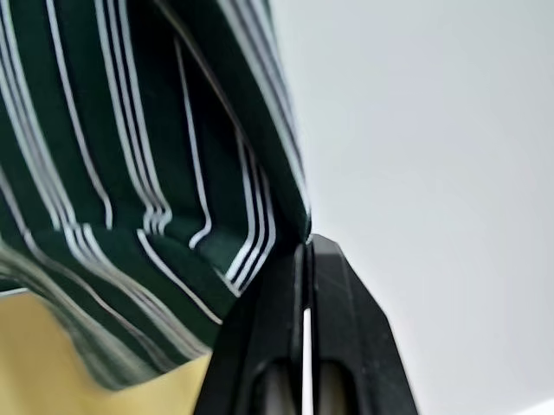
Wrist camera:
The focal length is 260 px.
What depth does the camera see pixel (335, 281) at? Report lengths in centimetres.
The depth is 7.0 centimetres.

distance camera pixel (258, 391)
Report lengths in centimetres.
Estimated at 6.2 centimetres.

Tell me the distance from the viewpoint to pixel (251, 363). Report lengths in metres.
That's 0.065 metres.

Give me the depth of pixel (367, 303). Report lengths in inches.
Roughly 2.6 inches.

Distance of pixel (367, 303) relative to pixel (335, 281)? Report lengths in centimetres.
It's about 0.9 centimetres.

